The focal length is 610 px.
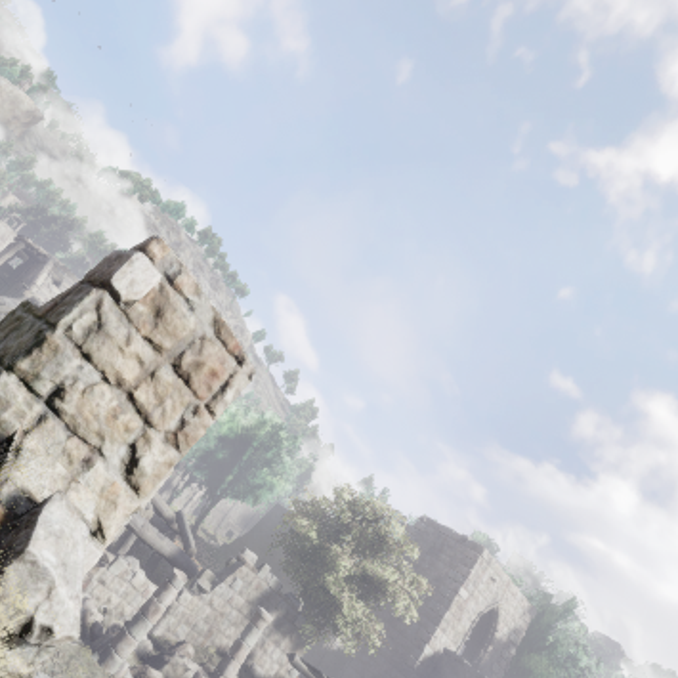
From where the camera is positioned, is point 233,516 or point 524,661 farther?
point 233,516

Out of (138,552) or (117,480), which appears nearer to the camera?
(117,480)

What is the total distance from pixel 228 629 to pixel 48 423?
20711 millimetres

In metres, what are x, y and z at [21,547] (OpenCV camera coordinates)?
(-1.52, 0.97, 2.98)

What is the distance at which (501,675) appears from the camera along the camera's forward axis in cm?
3331

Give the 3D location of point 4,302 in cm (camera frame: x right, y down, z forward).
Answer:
(-1728, -193, 3038)

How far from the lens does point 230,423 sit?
115 ft

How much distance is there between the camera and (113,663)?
55.3 ft

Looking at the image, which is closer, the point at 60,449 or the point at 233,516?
the point at 60,449

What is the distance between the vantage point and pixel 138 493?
4.21 m

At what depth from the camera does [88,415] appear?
3.91m

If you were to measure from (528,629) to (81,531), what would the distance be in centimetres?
3782

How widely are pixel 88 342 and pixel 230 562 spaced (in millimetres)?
20238

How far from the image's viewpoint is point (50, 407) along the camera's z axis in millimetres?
3758

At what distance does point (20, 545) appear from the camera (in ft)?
9.83

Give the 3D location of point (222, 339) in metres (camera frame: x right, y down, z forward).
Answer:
(-0.85, -0.02, 4.37)

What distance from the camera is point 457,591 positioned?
30.7 meters

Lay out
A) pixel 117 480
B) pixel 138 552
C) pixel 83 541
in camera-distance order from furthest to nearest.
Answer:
pixel 138 552
pixel 117 480
pixel 83 541

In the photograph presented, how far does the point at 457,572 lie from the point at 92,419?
30207 millimetres

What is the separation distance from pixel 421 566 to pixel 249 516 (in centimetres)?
2636

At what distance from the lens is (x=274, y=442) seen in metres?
35.3

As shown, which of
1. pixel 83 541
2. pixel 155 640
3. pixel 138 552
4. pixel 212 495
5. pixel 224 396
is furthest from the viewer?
pixel 212 495

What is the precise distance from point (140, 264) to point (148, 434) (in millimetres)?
1152
